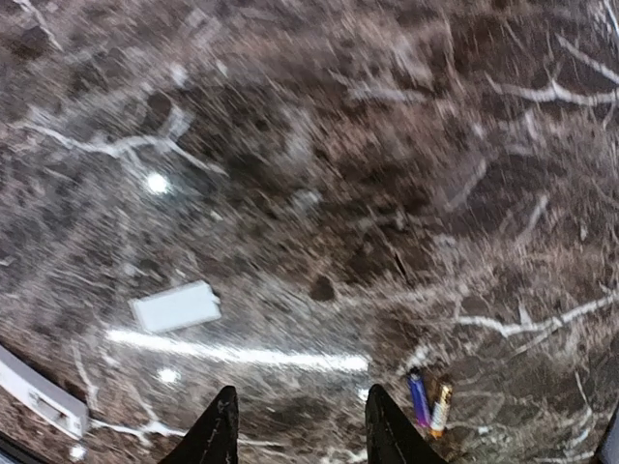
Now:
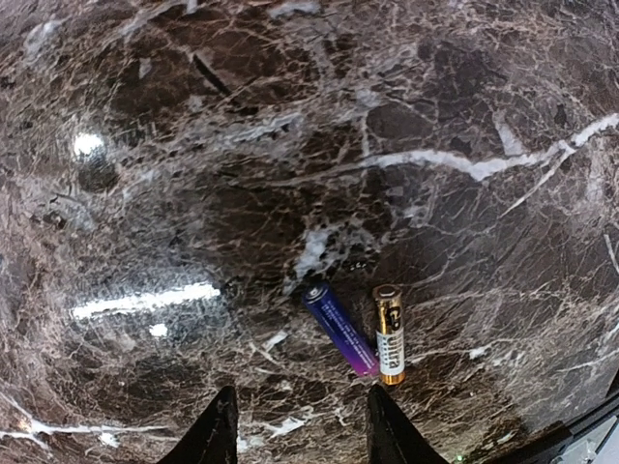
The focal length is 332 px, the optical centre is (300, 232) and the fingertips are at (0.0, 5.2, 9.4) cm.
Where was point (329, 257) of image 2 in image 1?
[425, 361]
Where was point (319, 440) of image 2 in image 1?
out of view
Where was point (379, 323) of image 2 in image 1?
[438, 398]
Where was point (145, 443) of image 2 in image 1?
[255, 454]
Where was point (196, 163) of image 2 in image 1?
[380, 304]
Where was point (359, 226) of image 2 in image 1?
[443, 349]
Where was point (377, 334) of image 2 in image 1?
[435, 404]
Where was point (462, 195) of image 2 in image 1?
[494, 342]
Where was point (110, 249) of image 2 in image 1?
[313, 333]
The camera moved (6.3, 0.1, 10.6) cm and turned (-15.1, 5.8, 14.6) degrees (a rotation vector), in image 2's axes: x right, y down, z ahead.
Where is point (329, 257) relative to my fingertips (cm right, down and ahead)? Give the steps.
In image 1: (425, 361)
Lens distortion: too large to triangulate
Depth ≈ 10.9 cm
Right of the camera = (x − centre x) × depth / focal length = (329 − 300) × 10.9 / 332 = 1.0 cm
Down from the camera = (y − centre y) × depth / focal length = (257 − 232) × 10.9 / 332 = 0.8 cm
Offset = (right, down, depth) − fingertips = (1.0, 0.8, 10.9) − (0.0, 5.2, 9.4) = (1.0, -4.4, 1.5) cm
Is that point where the fingertips would close? no
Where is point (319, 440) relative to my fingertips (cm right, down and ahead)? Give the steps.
In image 1: out of view, so can't triangulate
Depth ≈ 14.4 cm
Right of the camera ≈ 1.0 cm
Down from the camera ≈ 10.4 cm
Offset = (right, down, depth) − fingertips = (1.0, 10.4, 14.4) − (0.0, 5.2, 9.4) = (1.0, 5.2, 5.0) cm
Is that point where the fingertips would close? no
